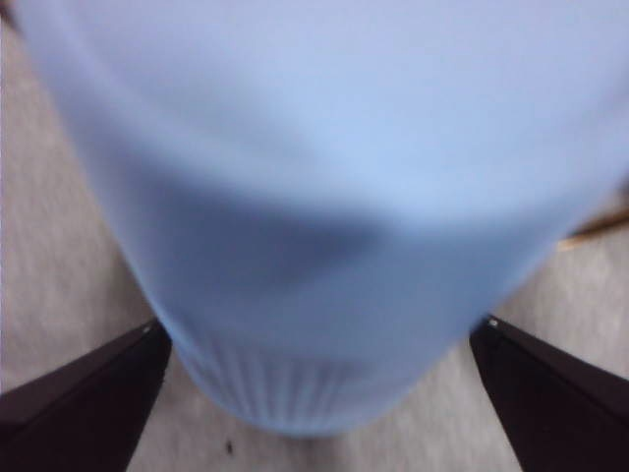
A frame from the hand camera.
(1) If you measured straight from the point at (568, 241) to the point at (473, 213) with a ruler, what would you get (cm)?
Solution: 4.2 cm
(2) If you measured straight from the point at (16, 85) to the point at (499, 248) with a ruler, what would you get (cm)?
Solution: 22.0 cm
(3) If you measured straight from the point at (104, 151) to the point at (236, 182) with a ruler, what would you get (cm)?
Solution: 6.3 cm
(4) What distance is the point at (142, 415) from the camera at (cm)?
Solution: 11.3 cm or so.
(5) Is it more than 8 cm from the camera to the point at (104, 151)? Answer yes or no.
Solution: yes
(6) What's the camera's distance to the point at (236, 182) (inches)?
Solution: 6.2 in or so.
